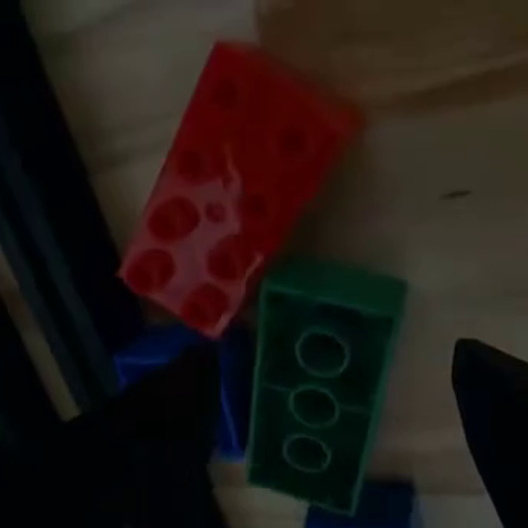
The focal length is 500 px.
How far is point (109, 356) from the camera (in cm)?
13.7
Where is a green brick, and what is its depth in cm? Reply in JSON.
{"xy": [330, 304], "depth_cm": 11.4}
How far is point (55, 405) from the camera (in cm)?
18.2
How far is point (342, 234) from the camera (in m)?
0.12
